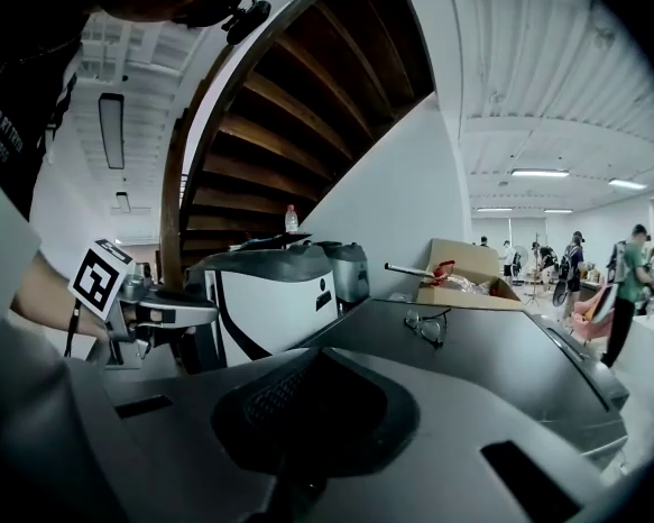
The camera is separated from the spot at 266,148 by 0.960 metres.
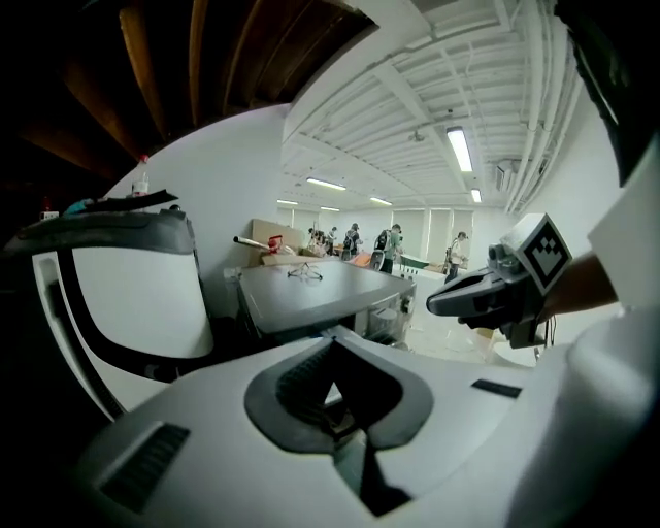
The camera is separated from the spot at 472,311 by 0.136 metres.
